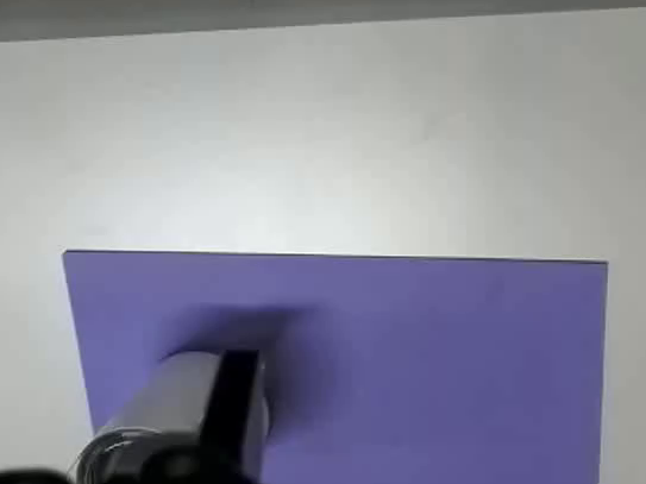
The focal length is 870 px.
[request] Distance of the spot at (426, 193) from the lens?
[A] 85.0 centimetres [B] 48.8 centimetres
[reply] [B] 48.8 centimetres
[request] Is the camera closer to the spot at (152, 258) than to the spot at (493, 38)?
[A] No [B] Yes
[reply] [A] No
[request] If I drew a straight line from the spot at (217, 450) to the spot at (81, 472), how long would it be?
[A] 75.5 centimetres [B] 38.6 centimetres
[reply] [B] 38.6 centimetres
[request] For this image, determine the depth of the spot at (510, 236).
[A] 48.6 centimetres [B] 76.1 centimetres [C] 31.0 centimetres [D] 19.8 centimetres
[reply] [A] 48.6 centimetres
